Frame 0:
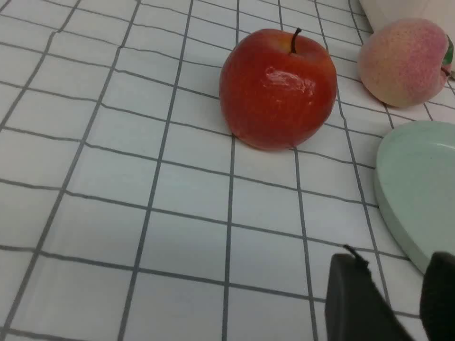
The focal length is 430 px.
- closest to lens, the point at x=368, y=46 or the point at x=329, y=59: The point at x=329, y=59.
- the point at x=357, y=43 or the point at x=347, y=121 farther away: The point at x=357, y=43.
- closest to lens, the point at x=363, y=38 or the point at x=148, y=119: The point at x=148, y=119.
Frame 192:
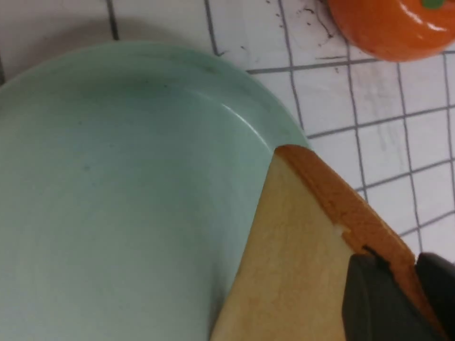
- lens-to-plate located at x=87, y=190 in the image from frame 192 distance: 18 cm.
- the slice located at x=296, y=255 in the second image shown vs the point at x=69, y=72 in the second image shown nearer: The slice located at x=296, y=255 in the second image shown.
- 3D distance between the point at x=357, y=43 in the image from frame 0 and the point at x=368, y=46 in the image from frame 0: 10 cm.
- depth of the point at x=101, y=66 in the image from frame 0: 32 cm.
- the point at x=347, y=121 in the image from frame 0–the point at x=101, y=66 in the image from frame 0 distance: 20 cm.
